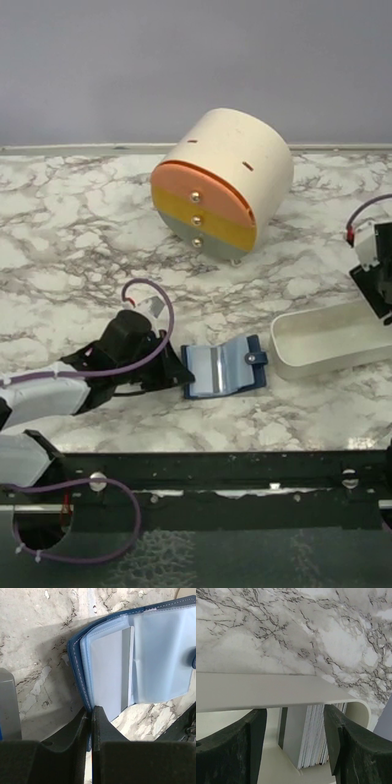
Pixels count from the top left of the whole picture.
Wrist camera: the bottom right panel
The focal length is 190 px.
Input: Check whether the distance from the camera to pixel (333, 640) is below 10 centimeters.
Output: no
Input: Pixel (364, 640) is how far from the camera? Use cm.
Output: around 25.4 centimeters
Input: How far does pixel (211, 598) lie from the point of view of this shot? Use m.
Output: around 0.166 meters
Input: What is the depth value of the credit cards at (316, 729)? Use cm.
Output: around 20.1 centimeters
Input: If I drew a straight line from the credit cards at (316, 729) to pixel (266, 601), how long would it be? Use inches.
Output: around 5.5 inches
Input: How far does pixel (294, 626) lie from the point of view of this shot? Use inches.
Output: around 8.1 inches
